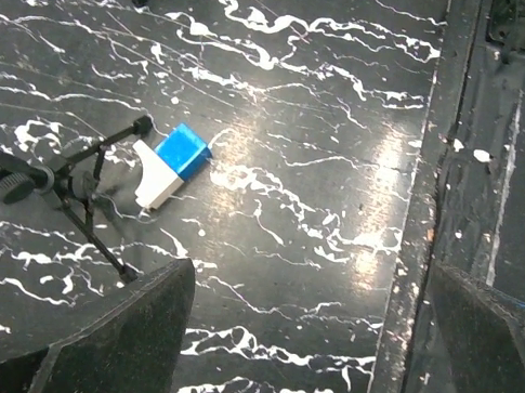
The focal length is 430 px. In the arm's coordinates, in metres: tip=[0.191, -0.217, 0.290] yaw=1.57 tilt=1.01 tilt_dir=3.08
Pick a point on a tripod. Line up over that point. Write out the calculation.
Tripod: at (13, 178)
Spot straight below the gripper: (283, 273)
Gap right in the picture ≈ -0.168 m
Gap up in the picture ≈ 0.054 m
Picture right, in the arm's axes = (cos(yaw), sin(yaw)) = (cos(1.57), sin(1.57)) = (0.001, 1.000)
Picture up, in the arm's axes = (-sin(yaw), cos(yaw)) = (-1.000, 0.001)
Move = gap right * picture right + gap up * picture up = -0.168 * (0.001, 1.000) + 0.054 * (-1.000, 0.001) = (-0.054, -0.168) m
Goal = tip + move = (0.191, -0.217) + (-0.054, -0.168) = (0.137, -0.385) m
Length of the move = sqrt((-0.054)^2 + (-0.168)^2) = 0.176 m
Lined up to begin with (within 0.02 m)? 0.176 >= 0.02, so no
